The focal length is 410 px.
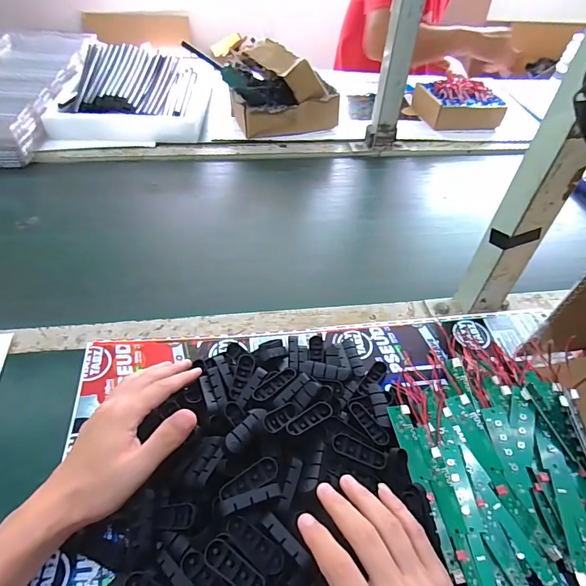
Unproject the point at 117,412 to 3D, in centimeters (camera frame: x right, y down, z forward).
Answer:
(-14.5, 9.9, 33.8)

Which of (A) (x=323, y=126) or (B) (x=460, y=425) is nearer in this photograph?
(B) (x=460, y=425)

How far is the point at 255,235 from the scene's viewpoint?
2.831 feet

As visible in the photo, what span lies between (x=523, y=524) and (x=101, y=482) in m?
0.331

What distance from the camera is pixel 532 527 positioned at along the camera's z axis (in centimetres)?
32.4

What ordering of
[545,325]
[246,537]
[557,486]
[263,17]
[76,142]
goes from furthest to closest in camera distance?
[263,17] > [76,142] > [545,325] > [557,486] > [246,537]

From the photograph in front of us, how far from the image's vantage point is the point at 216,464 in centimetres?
32.5

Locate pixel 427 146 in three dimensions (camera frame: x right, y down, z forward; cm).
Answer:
(28.7, -31.3, 86.8)

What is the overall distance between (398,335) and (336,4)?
2.327m

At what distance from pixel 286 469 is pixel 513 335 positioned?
0.329 meters

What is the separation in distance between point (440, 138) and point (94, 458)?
89.9 cm

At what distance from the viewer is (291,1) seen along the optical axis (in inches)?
94.69

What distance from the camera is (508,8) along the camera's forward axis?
202.6 cm

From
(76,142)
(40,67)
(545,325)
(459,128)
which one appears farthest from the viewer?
(40,67)

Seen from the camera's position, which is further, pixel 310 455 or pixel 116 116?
pixel 116 116

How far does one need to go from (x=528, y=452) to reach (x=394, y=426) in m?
0.115

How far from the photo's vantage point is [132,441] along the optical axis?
333mm

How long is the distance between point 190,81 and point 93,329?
2.439 feet

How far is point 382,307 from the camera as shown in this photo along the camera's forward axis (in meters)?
0.538

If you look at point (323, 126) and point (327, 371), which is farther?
point (323, 126)

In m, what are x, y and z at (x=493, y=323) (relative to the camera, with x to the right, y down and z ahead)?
(0.249, 0.038, 0.506)

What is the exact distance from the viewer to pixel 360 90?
3.904 ft

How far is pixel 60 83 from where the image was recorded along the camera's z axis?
0.860 metres
